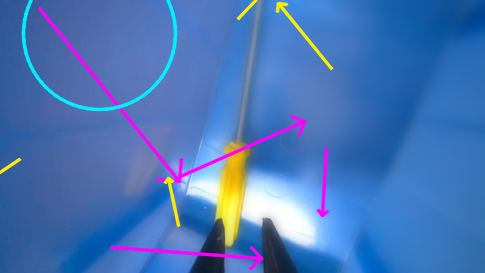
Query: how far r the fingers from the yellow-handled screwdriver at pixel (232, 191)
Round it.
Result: about 1 in
